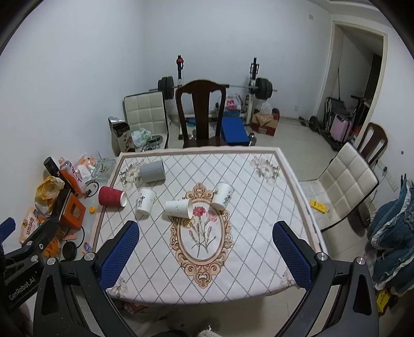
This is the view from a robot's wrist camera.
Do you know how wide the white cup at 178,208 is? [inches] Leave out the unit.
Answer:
2.4
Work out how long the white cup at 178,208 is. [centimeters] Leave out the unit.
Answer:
10.6
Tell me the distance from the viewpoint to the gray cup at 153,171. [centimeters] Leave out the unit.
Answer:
64.3
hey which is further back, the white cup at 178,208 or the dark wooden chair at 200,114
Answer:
dark wooden chair
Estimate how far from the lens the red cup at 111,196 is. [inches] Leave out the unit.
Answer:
21.9
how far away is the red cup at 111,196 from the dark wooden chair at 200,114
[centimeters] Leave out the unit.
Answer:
102.7
